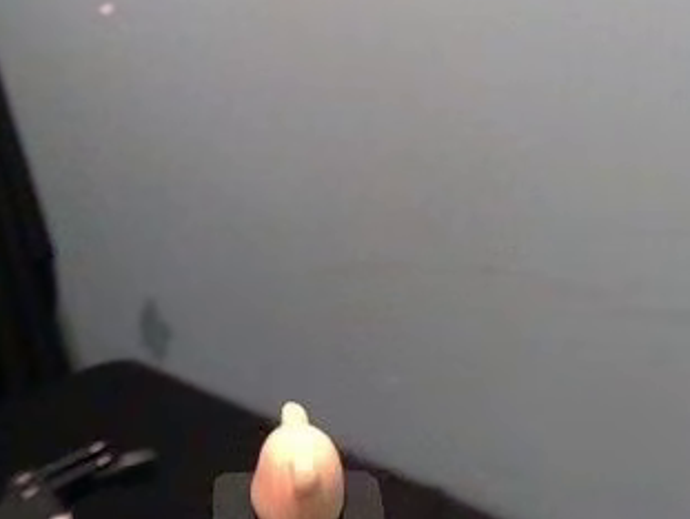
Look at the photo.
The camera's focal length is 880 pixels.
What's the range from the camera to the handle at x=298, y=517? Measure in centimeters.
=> 14.4 cm
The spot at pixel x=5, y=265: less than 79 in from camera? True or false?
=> True
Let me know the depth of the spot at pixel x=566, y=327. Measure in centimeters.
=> 51.7 cm
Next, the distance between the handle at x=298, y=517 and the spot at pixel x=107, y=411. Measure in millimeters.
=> 725 mm
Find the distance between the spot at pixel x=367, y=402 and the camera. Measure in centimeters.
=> 67.5 cm
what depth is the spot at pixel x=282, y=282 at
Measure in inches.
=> 27.7 in
